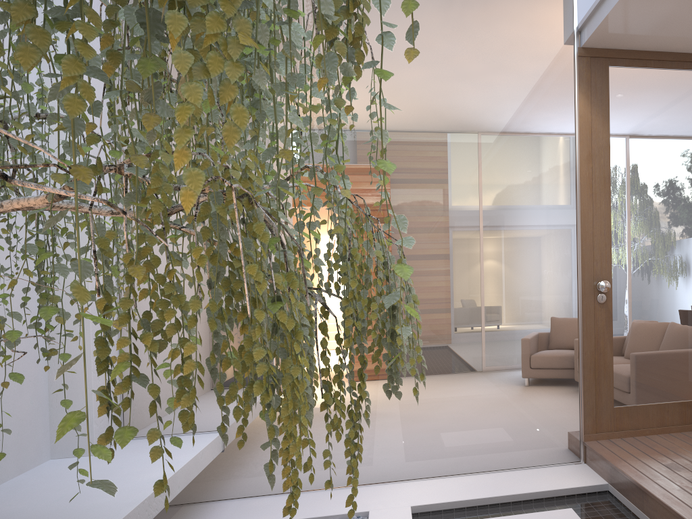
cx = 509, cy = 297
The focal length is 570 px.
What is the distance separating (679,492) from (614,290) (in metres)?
1.36

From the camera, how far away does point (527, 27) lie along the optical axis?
3.47m

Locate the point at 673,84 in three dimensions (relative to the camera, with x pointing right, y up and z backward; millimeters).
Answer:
(1057, 1383, -3675)

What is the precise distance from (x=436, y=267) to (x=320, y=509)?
1.45 m

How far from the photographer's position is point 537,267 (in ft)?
11.5

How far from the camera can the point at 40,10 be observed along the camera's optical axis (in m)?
2.68

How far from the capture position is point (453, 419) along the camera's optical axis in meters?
3.41

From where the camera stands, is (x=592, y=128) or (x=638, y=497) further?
(x=592, y=128)

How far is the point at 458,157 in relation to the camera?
11.1ft

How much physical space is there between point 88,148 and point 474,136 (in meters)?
2.27

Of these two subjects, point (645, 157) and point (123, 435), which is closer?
point (123, 435)

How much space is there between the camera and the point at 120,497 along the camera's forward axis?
2.16 metres

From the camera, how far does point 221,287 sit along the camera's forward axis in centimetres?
92

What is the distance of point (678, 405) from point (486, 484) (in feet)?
4.47

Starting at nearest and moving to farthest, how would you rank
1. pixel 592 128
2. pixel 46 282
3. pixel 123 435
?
1. pixel 123 435
2. pixel 46 282
3. pixel 592 128

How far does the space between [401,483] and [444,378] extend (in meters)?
0.66

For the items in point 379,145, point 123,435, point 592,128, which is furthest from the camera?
point 592,128

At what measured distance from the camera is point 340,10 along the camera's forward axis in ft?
2.63

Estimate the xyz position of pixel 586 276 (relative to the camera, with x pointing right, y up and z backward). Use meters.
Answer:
(0.50, 0.13, -3.56)

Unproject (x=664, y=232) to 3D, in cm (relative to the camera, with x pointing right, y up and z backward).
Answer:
(102, 43, -368)

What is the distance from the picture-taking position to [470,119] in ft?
11.2

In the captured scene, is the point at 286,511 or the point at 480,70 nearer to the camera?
the point at 286,511

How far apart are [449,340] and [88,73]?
2.82m
